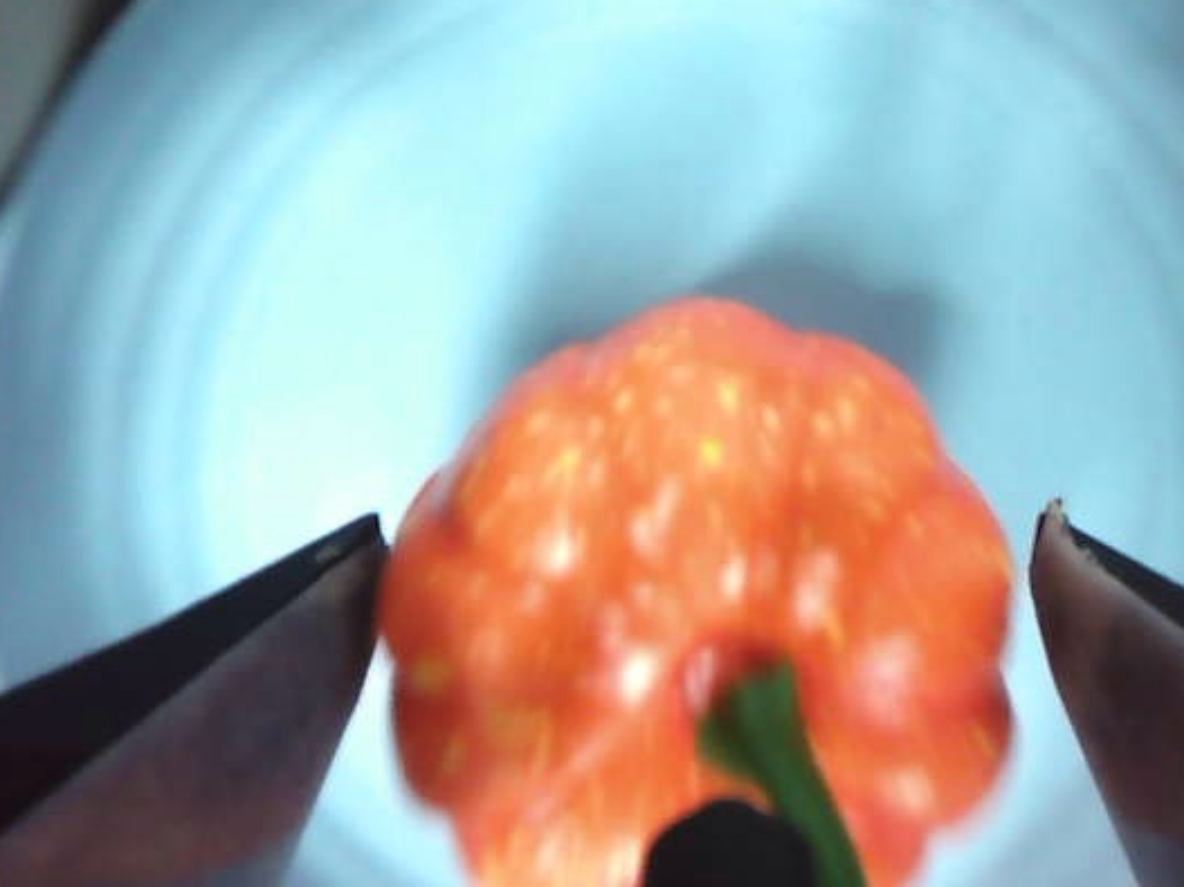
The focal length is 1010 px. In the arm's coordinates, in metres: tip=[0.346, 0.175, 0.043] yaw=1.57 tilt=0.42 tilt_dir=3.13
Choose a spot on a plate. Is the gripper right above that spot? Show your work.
Plate: at (517, 77)
Going straight down, the gripper lands at: (711, 540)
Error right in the picture ≈ -0.031 m
Error up in the picture ≈ 0.070 m
Picture right, in the arm's axes = (cos(yaw), sin(yaw)) = (cos(1.57), sin(1.57)) = (0.001, 1.000)
Picture up, in the arm's axes = (-sin(yaw), cos(yaw)) = (-1.000, 0.001)
Move = error right × picture right + error up × picture up = -0.031 × (0.001, 1.000) + 0.070 × (-1.000, 0.001) = (-0.070, -0.031) m
Target = tip + move = (0.346, 0.175) + (-0.070, -0.031) = (0.276, 0.144) m
Length of the move = √((-0.070)² + (-0.031)²) = 0.077 m
Lined up (within 0.02 m)? 0.077 ≥ 0.02, so no
